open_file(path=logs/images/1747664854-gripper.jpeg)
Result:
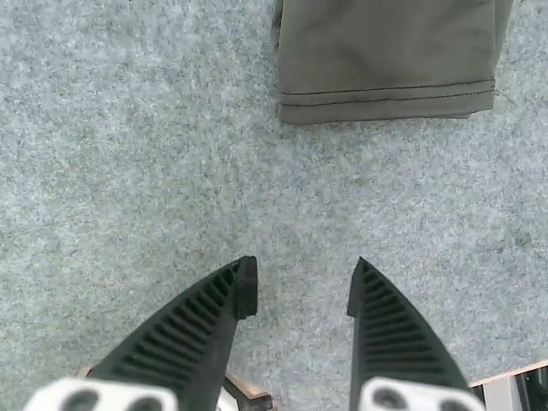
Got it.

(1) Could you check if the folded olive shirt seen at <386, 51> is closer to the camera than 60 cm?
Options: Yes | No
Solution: Yes
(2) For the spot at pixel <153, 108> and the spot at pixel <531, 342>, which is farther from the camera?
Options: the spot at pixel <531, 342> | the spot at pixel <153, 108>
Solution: the spot at pixel <531, 342>
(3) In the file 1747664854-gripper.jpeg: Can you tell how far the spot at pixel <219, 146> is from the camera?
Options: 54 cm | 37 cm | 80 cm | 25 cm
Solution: 25 cm
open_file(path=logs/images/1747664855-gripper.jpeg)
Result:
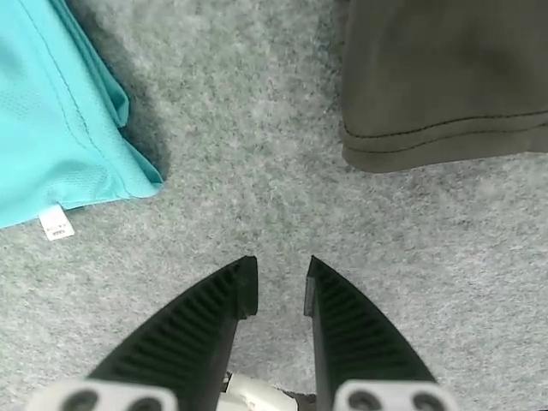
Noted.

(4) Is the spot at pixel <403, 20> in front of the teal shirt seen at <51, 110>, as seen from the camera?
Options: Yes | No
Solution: Yes
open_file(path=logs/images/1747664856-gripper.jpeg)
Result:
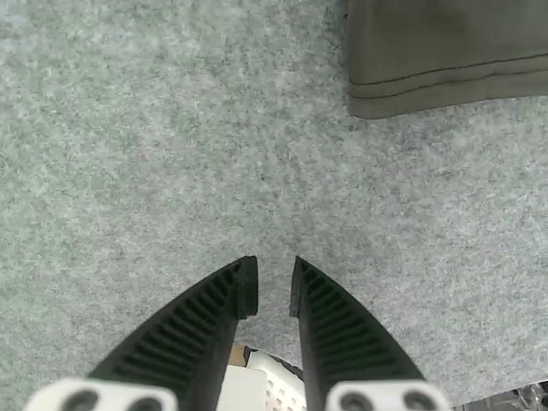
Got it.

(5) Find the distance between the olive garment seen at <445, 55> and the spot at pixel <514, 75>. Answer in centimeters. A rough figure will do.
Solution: 4 cm
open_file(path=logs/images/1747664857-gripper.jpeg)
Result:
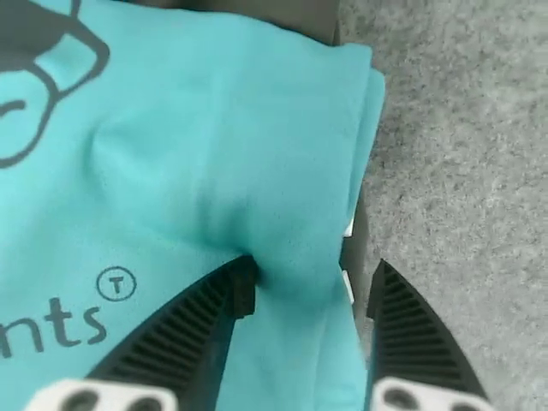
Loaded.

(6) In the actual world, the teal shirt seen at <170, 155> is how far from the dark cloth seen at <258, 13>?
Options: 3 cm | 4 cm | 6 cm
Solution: 6 cm
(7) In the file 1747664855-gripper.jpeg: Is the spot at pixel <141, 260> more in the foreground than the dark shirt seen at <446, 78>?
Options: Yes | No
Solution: No
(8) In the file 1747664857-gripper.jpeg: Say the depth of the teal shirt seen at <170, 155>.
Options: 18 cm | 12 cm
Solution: 12 cm
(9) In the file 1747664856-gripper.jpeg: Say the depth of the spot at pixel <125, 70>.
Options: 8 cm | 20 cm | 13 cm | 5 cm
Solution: 20 cm
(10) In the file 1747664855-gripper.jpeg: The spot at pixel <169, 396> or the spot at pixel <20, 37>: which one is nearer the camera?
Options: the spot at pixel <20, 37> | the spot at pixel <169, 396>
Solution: the spot at pixel <169, 396>
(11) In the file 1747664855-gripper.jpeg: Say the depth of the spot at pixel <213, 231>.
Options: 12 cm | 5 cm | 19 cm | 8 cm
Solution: 19 cm
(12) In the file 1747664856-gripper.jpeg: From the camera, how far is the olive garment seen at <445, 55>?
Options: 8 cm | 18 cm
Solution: 18 cm
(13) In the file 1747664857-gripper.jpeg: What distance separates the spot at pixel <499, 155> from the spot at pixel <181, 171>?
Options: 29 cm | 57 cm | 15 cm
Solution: 15 cm
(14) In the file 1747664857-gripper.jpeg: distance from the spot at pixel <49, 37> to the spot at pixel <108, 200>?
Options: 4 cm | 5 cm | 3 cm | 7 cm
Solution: 5 cm
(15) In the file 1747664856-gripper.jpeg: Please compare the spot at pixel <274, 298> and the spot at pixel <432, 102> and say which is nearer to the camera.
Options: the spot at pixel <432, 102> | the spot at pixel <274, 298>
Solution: the spot at pixel <432, 102>
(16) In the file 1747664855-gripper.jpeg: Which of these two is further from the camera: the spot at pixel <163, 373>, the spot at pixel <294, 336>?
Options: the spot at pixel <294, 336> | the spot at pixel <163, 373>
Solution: the spot at pixel <294, 336>
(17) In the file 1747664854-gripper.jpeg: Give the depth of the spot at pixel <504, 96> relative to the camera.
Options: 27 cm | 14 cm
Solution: 27 cm
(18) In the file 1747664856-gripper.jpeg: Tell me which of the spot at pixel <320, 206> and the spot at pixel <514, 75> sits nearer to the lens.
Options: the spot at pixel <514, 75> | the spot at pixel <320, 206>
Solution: the spot at pixel <514, 75>
